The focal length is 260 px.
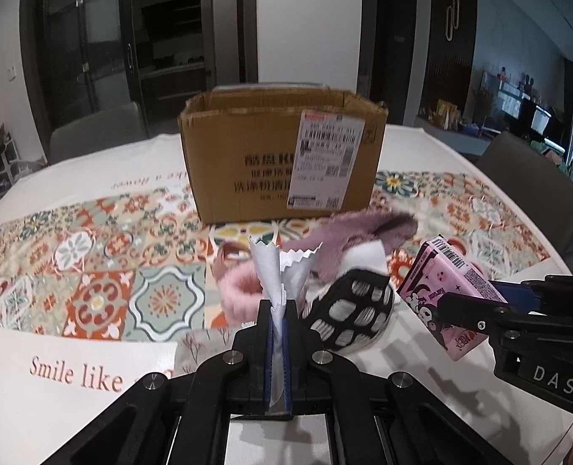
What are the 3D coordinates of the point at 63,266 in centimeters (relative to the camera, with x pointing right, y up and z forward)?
(-32.0, -4.6, 26.6)

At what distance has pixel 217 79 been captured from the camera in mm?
1398

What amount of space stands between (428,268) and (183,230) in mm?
291

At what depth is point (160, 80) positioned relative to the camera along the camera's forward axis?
2.56m

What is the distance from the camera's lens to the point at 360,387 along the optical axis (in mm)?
59

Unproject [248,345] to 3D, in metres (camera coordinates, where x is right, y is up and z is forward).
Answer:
(-0.013, -0.038, 0.080)

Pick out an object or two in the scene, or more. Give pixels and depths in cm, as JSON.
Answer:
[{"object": "grey cloth", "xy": [275, 275], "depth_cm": 11.7}]

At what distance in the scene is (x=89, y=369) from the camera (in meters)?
0.17

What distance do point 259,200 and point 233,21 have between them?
1.42 m

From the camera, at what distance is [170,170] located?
46.2 cm

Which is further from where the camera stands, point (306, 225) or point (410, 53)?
point (410, 53)

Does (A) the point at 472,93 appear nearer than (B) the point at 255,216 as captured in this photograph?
No

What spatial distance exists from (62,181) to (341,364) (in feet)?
2.41

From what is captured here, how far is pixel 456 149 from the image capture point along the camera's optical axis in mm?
2081

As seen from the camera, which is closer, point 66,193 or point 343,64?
point 66,193

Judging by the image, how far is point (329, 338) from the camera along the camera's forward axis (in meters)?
0.19

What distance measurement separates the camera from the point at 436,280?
5.65 inches
